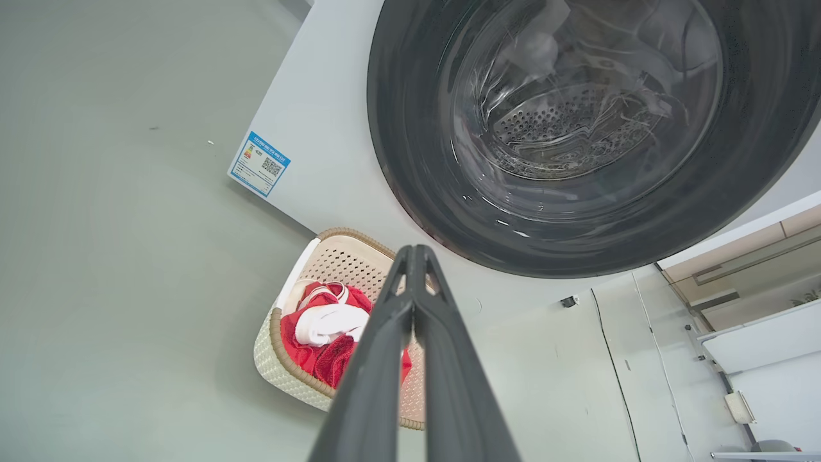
The breadth of the blue-edged label seen at column 260, row 164 is about 7.2 cm.
